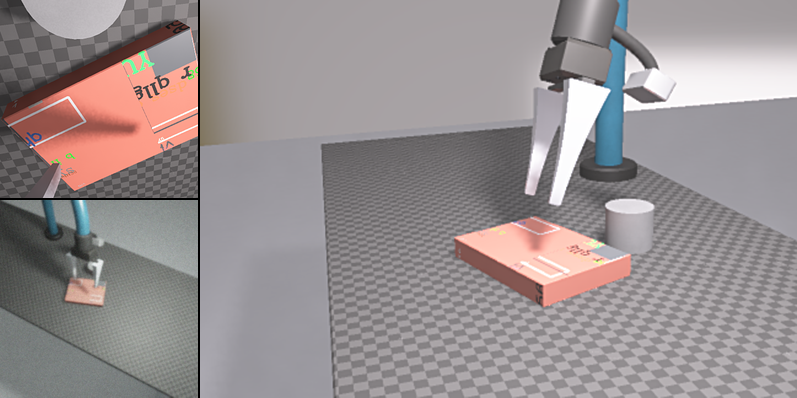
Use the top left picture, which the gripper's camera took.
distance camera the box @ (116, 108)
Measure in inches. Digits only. 7.0
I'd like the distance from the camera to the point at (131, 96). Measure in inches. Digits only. 6.8
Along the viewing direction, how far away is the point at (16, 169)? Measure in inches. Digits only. 9.2
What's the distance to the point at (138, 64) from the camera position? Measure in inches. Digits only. 6.2
